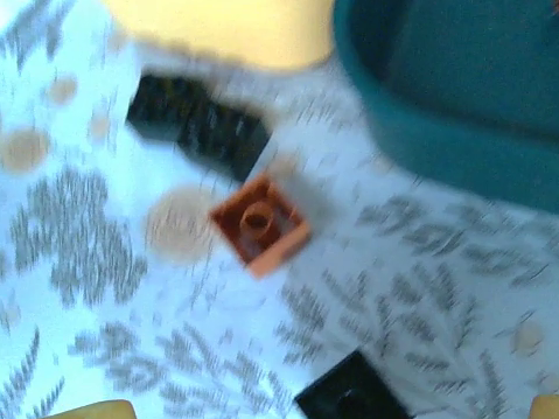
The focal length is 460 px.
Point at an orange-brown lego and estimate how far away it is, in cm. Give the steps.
Pixel: (258, 221)
Opposite edges: (237, 193), (287, 258)
Size in pixels = √((287 − 237)² + (258 − 193)²) = 82 px
Actual size ≈ 3.6 cm
Distance = focal length × actual size ÷ size in pixels = 460 × 3.6 ÷ 82 = 20.2 cm
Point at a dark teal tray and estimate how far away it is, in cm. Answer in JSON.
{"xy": [496, 102], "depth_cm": 21.9}
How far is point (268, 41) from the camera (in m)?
0.206
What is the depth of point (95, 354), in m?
0.203
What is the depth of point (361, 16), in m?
0.179
